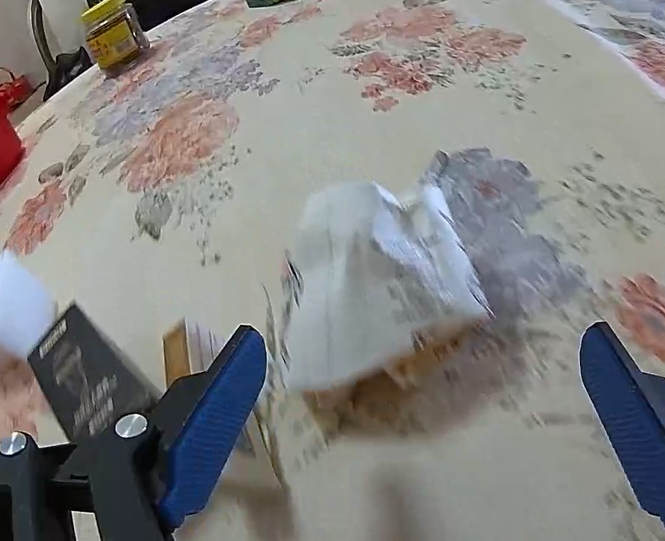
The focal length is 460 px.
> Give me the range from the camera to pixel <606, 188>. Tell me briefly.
0.182 m, roughly.
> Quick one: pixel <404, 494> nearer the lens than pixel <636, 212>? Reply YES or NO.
YES
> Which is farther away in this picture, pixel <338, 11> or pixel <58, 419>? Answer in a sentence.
It's pixel <338, 11>.
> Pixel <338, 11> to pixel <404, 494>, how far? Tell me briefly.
About 0.479 m apart.
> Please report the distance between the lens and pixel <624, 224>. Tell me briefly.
Roughly 0.167 m from the viewpoint.
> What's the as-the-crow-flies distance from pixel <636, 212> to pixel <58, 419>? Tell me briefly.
approx 0.255 m
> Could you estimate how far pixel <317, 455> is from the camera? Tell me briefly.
Close to 0.154 m.
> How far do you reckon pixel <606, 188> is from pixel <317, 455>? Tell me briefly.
Around 0.169 m, point to point.
